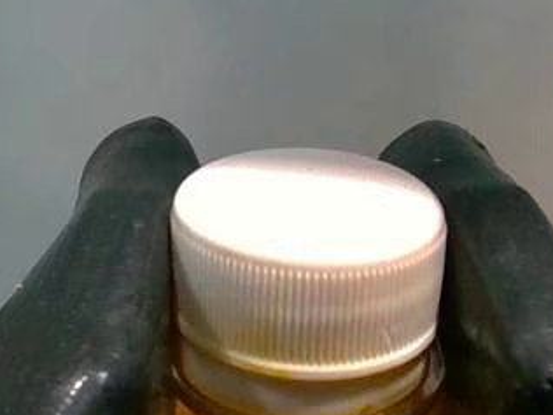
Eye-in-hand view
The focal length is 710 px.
Is it more than 5 centimeters from the camera to the spot at pixel (408, 310)?
[A] No
[B] Yes
B
How far is the spot at pixel (266, 342) from where the picture was taken?
[A] 6.3 centimeters
[B] 13.4 centimeters
[C] 28.5 centimeters
A
What's the camera's distance to the spot at pixel (181, 156)?
[A] 33.8 centimeters
[B] 16.7 centimeters
[C] 8.3 centimeters
C
